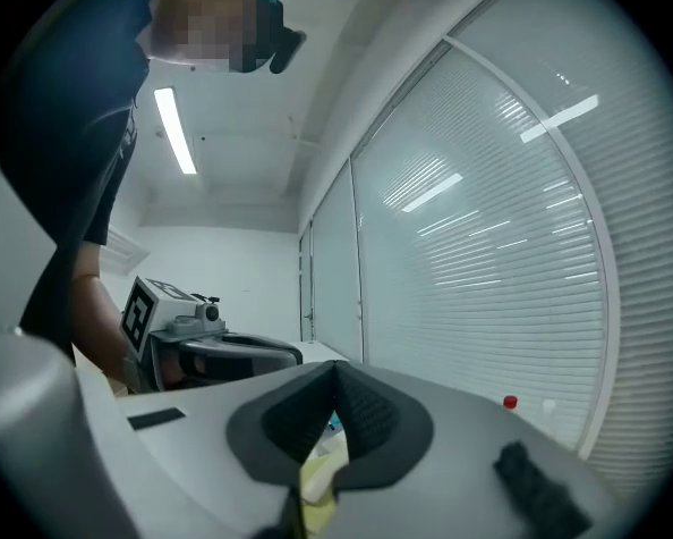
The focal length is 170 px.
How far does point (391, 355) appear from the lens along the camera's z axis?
2.717 feet

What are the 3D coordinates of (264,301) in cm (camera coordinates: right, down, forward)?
(-123.4, 54.0, 276.1)

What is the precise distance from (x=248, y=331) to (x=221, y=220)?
6.777ft

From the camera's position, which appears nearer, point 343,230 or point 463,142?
point 463,142

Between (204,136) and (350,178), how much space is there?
7.920 ft

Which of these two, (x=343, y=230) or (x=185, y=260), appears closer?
(x=343, y=230)

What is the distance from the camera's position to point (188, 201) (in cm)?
256.7

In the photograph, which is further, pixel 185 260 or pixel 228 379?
pixel 185 260

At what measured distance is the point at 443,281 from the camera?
597 mm

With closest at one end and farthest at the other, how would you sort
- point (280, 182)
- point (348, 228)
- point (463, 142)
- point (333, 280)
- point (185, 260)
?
1. point (463, 142)
2. point (348, 228)
3. point (333, 280)
4. point (185, 260)
5. point (280, 182)

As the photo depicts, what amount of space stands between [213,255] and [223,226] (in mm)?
574

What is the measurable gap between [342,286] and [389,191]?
0.777 metres

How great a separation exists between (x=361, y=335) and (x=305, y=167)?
9.529 feet

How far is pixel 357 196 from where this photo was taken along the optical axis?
1229mm

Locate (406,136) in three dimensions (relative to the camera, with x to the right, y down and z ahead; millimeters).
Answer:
(378, -722, 763)

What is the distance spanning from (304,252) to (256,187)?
1.746m

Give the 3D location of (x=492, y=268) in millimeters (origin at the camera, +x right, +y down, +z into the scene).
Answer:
(487, -8, 427)

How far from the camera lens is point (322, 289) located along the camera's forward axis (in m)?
1.822

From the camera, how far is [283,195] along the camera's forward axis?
10.712 ft

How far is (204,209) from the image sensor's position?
2662 millimetres

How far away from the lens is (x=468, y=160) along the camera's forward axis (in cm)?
47.5

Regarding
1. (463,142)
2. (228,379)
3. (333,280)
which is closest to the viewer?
(228,379)

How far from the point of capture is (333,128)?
5.636 feet
